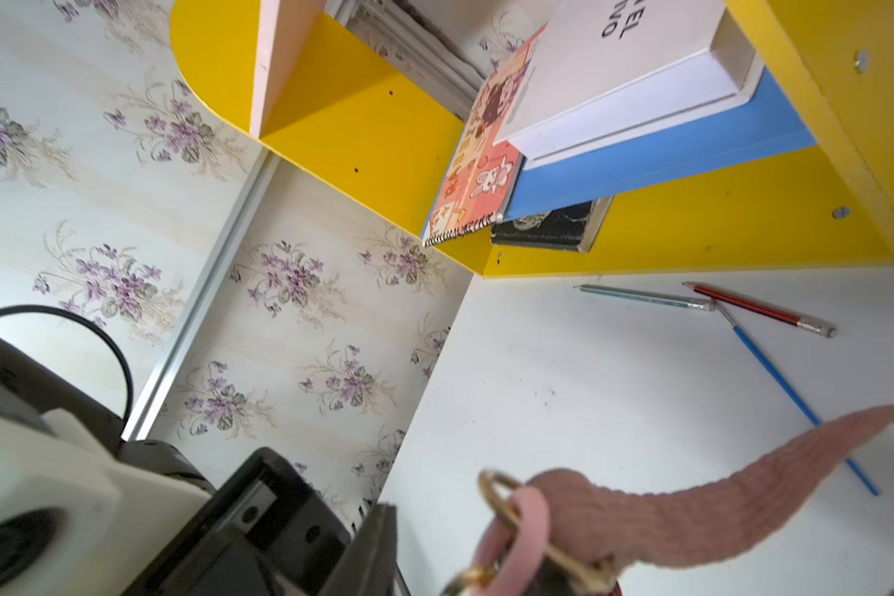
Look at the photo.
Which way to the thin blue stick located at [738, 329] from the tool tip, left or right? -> right
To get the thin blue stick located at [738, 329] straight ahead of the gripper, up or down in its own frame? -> down
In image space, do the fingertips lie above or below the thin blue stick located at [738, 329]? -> below
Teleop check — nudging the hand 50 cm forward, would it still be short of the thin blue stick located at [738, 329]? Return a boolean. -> false
